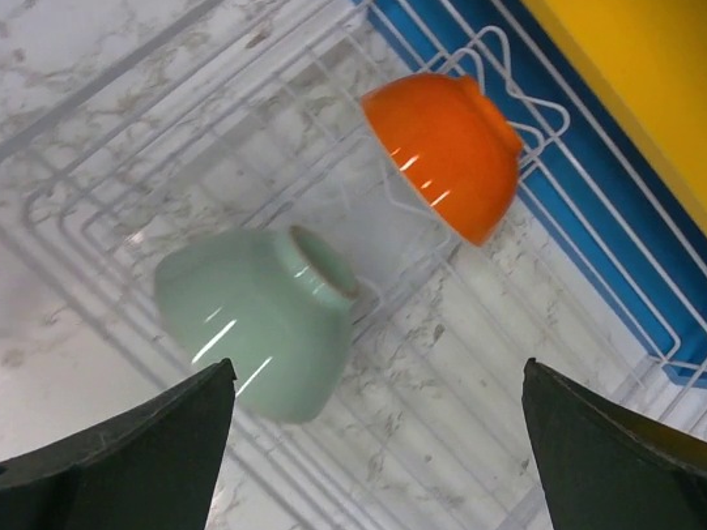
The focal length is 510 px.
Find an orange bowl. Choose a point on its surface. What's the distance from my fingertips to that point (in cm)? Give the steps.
Where the fingertips would meet: at (376, 376), depth ≈ 14.9 cm
Orange bowl: at (447, 137), depth ≈ 26.9 cm
Ahead = object depth - fingertip depth = 26.9 - 14.9 = 12.0 cm
Right of the fingertips ≈ 3.6 cm
Down from the fingertips ≈ -10.9 cm
Distance = √(ahead² + right² + down²) = √(12.0² + 3.6² + (-10.9)²) = 16.6 cm
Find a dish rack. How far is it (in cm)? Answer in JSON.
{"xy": [226, 124], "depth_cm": 35.8}
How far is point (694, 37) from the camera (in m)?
0.278
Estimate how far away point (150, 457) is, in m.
0.097
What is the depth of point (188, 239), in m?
0.350
